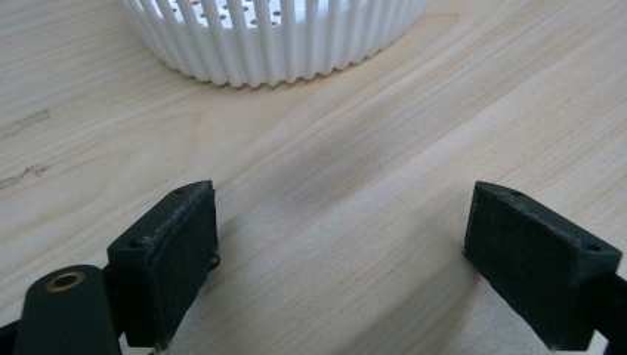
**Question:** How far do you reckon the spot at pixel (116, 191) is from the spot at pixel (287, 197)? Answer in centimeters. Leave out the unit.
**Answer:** 6.8

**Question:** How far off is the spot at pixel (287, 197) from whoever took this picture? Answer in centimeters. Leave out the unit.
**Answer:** 12.1

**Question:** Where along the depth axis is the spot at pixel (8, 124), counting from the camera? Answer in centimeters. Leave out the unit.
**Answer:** 14.2

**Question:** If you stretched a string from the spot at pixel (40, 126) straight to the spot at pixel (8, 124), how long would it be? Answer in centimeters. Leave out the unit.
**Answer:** 1.5

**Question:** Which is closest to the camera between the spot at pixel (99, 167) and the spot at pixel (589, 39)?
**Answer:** spot at pixel (99, 167)

